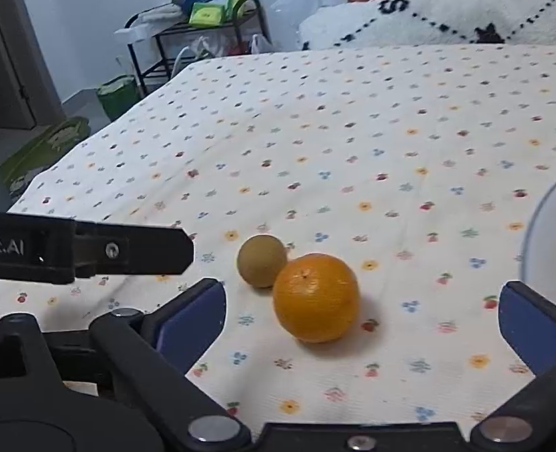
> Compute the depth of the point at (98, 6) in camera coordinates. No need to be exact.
232 centimeters
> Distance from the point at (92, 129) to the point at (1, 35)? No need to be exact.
89 centimeters
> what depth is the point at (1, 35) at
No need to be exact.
245 centimeters
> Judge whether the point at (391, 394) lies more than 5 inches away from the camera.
yes
